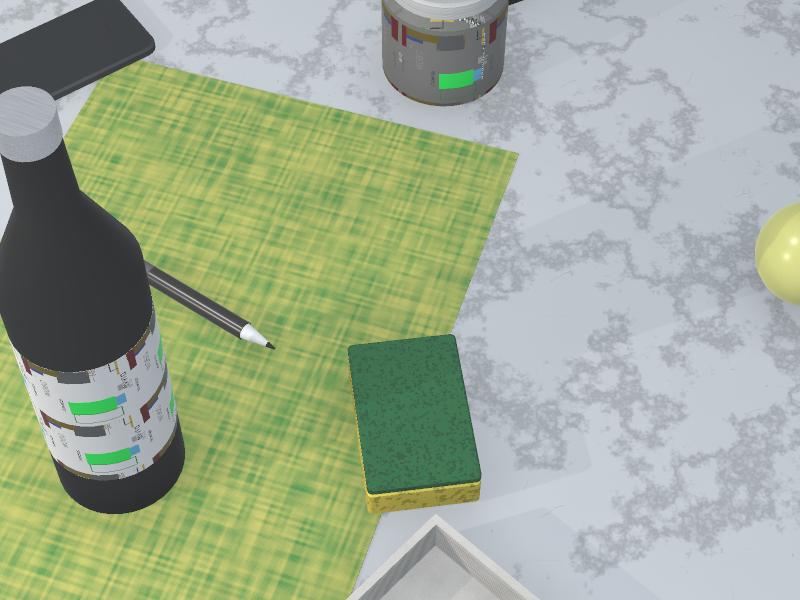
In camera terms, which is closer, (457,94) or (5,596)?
(5,596)

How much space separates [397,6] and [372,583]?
1.314 ft

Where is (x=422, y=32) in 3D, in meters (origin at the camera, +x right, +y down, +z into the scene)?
(0.015, -0.178, 1.034)

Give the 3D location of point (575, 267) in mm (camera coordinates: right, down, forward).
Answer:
(114, -21, 1011)

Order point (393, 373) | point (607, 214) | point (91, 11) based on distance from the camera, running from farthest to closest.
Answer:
point (91, 11) > point (607, 214) > point (393, 373)

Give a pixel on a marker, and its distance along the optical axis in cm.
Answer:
(204, 306), 97.7 cm

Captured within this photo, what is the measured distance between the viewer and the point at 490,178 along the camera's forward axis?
3.460 ft

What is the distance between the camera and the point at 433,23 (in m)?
1.03

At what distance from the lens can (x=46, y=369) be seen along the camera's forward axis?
78.4 cm

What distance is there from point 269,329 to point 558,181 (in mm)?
227

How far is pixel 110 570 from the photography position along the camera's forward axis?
88.2cm

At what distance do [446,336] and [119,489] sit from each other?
21.5 centimetres

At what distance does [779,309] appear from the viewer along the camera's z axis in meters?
0.99

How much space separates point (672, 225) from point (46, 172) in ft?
1.56

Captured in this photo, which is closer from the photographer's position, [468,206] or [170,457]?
[170,457]

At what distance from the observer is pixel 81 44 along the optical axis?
1120mm

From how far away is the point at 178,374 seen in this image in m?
0.96

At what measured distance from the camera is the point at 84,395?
80.0 cm
